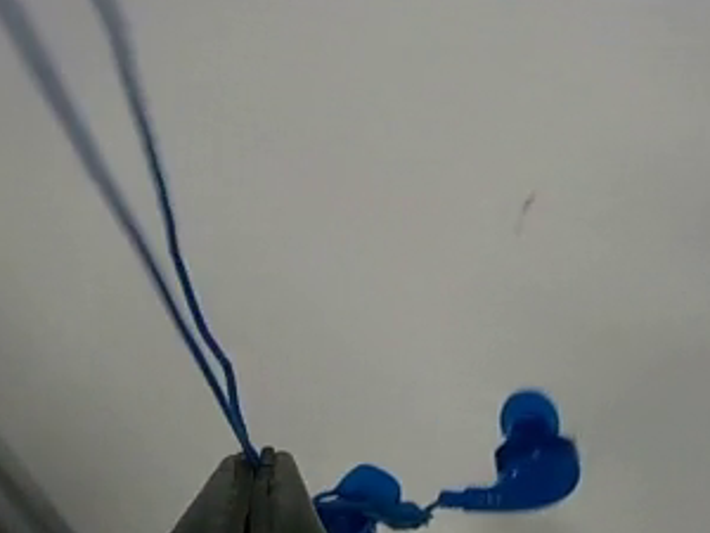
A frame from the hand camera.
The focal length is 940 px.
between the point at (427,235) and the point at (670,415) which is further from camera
the point at (427,235)

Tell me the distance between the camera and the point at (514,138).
about 30.5 cm

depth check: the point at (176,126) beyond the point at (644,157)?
yes

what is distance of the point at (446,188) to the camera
about 31.3 cm

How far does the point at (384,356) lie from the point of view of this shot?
about 30.1 cm

